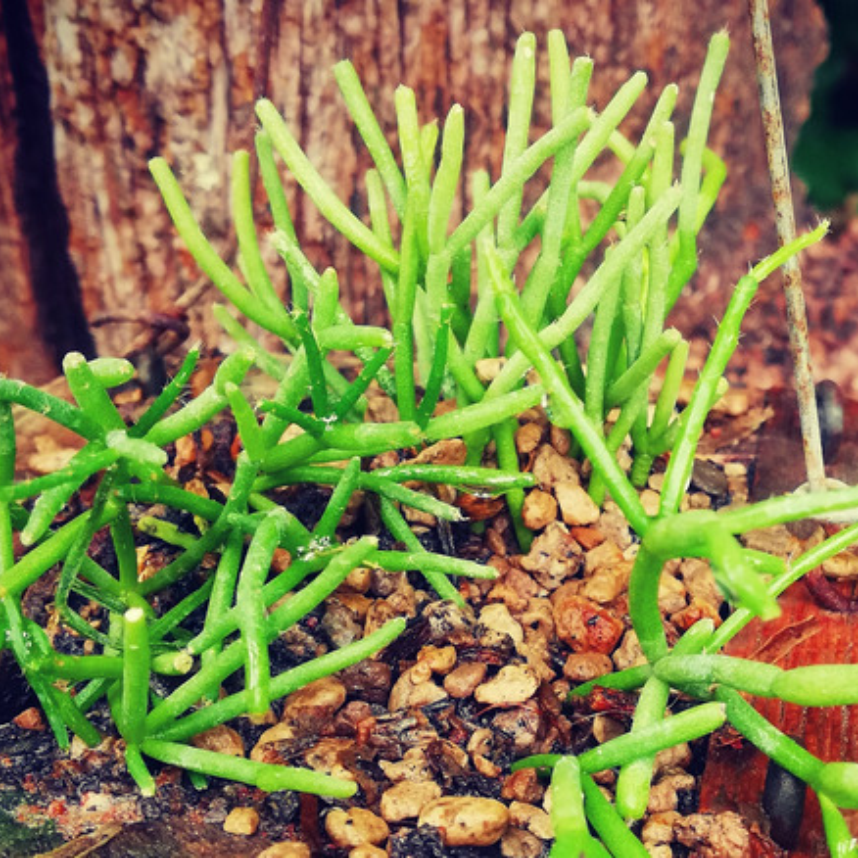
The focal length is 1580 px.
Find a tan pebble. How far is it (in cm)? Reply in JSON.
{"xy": [467, 819], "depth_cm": 20.5}
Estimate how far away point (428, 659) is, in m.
0.227
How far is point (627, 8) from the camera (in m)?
0.346
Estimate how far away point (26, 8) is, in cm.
31.8
